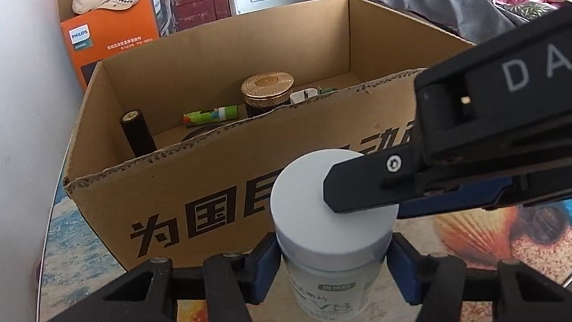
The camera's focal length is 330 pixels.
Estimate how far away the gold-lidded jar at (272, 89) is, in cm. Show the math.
Real span ≈ 5.3 cm
Edge pixels: (244, 98), (292, 84)
Span in the image = √((292 - 244)² + (98 - 84)²) = 50 px
Depth = focal length · real span / span in the image = 330 · 5.3 / 50 = 35.0 cm
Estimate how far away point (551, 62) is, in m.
0.04
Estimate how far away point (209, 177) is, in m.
0.18
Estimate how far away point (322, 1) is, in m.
0.37
